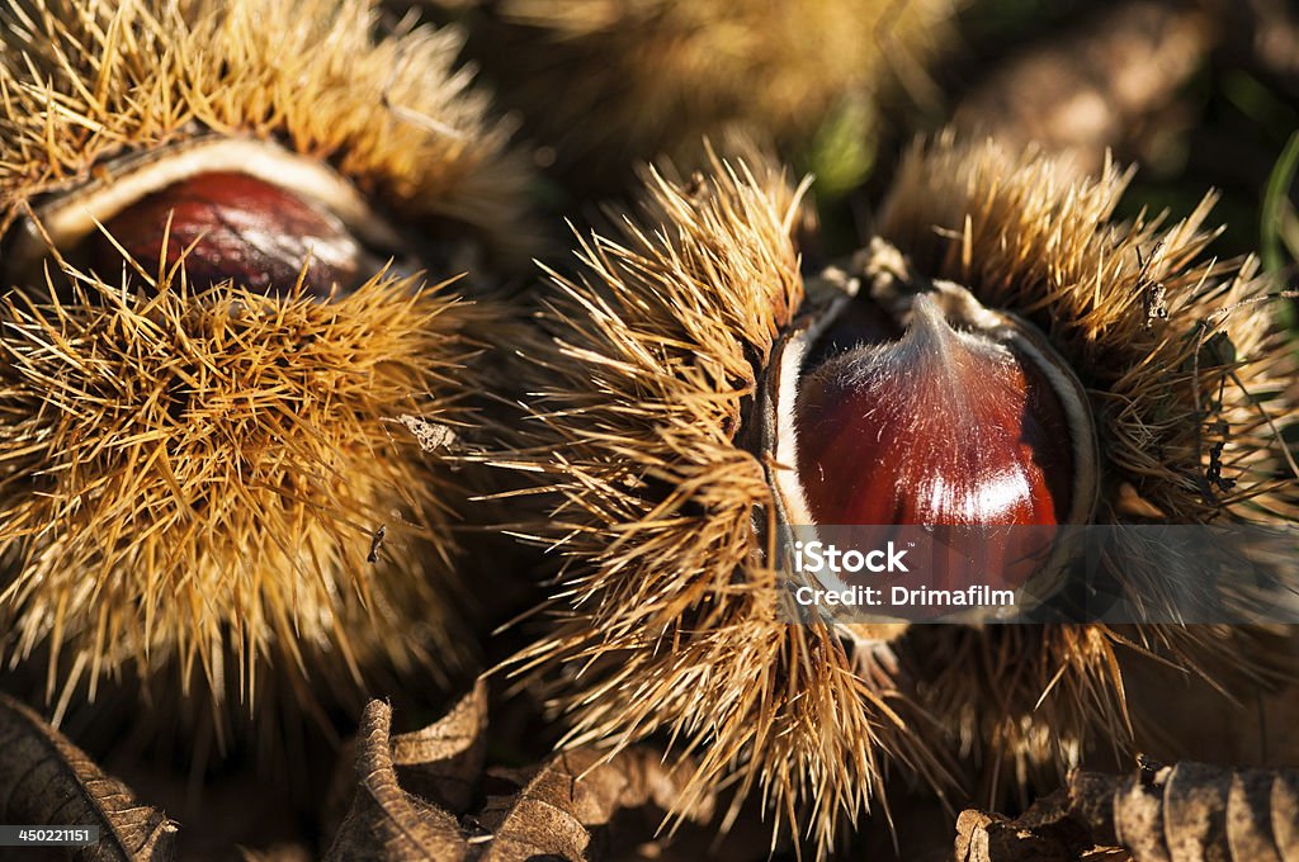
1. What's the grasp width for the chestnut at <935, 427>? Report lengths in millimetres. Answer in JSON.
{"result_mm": 31}
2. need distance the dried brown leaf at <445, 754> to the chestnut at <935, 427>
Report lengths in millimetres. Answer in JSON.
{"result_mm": 56}
